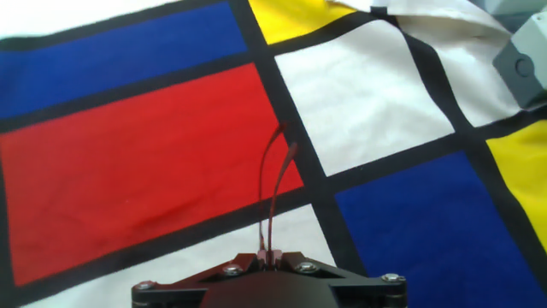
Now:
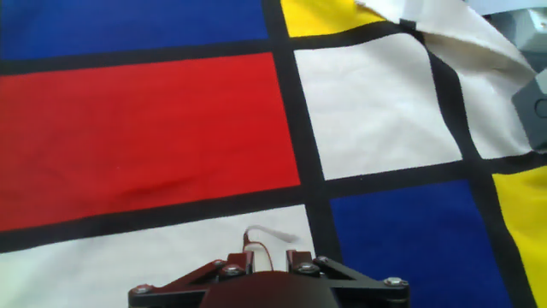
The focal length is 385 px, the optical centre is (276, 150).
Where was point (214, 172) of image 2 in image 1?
[219, 188]
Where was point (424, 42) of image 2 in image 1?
[398, 25]
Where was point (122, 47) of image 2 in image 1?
[110, 85]
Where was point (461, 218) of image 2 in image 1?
[463, 188]
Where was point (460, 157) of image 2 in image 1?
[452, 130]
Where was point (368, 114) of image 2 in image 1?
[357, 104]
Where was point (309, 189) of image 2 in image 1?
[313, 188]
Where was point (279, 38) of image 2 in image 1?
[258, 47]
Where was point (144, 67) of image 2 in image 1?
[134, 100]
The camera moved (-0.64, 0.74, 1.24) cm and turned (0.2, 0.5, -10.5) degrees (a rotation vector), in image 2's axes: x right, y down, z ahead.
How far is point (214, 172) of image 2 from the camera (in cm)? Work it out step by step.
Match in image 1: (219, 188)
Lens distortion: small
Corrected for the turn = (219, 188) rotated by (-0.2, -0.5, 10.5) degrees = (209, 178)
Parallax in y = 178 − 172 = 6 px, too small to triangulate
Depth by eye ≈ 40.0 cm
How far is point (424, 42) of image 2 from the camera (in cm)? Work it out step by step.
Match in image 1: (398, 25)
Lens distortion: small
Corrected for the turn = (398, 25) rotated by (-0.2, -0.5, 10.5) degrees = (415, 51)
Parallax in x = 415 − 424 = -9 px, too small to triangulate
Depth by eye ≈ 48.4 cm
